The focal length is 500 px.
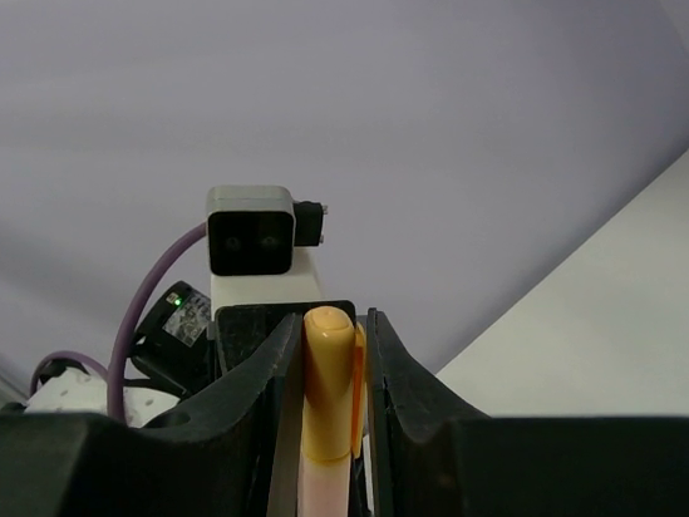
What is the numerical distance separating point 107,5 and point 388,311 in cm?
54.2

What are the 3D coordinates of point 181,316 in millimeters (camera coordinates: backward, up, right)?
(-296, -35, -97)

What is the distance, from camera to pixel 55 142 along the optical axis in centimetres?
63.5

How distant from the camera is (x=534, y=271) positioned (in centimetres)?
74.7

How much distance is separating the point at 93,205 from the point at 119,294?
0.126 meters

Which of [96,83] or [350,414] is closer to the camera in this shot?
[350,414]

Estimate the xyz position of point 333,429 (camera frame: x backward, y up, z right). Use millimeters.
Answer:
(-149, -52, -3)

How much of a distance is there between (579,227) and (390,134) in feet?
1.047

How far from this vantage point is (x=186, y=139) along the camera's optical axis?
650 mm

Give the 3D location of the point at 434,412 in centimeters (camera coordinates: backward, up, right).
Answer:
(-7.8, -2.4, 1.4)

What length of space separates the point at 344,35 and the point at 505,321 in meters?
0.453

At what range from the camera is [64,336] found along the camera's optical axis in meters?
0.695

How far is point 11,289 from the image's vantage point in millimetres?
683

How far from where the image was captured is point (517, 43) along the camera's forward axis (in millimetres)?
660

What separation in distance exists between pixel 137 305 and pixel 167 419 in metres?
0.242

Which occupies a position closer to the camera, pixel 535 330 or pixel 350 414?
pixel 350 414

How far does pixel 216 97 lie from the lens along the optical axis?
64.0 cm

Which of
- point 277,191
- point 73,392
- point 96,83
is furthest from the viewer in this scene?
point 96,83

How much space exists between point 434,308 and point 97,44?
57.3cm

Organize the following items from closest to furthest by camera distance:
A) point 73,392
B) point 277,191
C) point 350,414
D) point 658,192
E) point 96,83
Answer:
point 350,414, point 277,191, point 73,392, point 96,83, point 658,192

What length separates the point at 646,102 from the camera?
694 mm

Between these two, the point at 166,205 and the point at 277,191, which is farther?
the point at 166,205

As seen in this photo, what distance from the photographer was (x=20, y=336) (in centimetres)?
70.5
